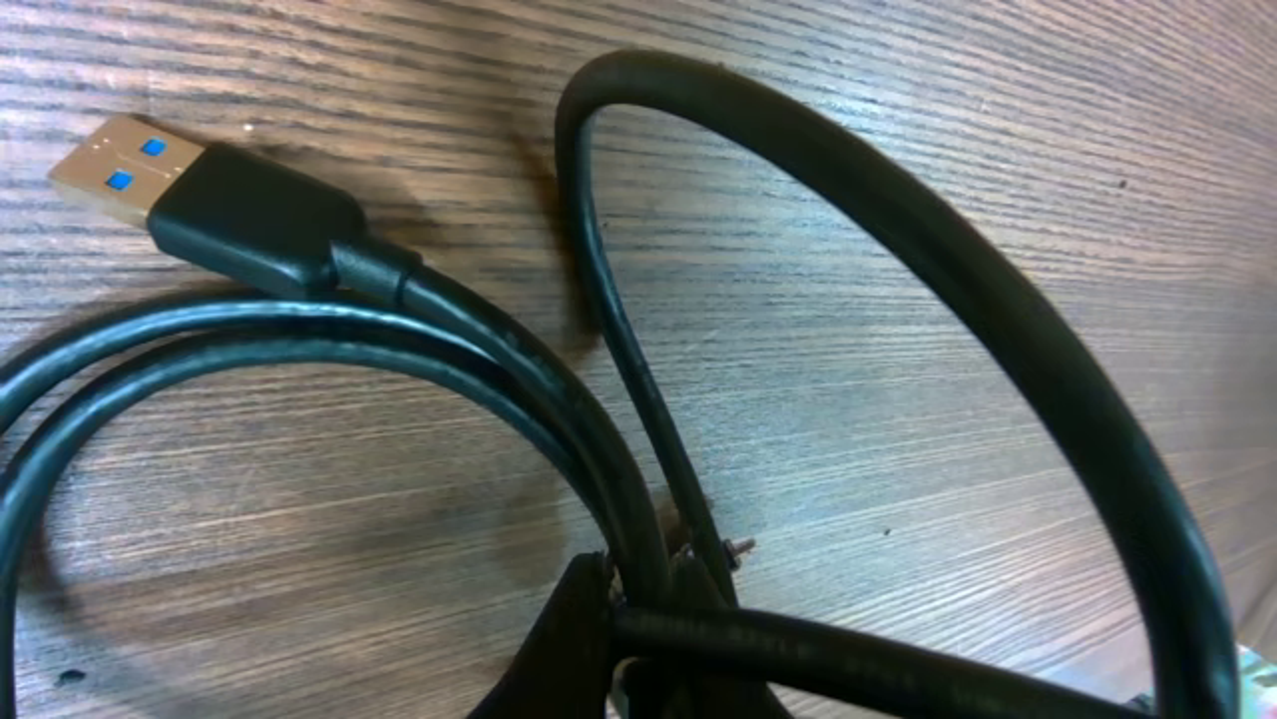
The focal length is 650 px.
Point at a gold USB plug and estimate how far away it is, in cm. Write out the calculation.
Location: (126, 162)
Endpoints: (91, 206), (153, 127)
Apparent size = sqrt((153 - 91)^2 + (206 - 127)^2) = 100 px
True size ≈ 1.2 cm
Depth = focal length * true size / apparent size = 650 * 1.2 / 100 = 7.8 cm
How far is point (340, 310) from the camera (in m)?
0.091
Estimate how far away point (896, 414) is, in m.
0.191
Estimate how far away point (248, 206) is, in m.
0.080
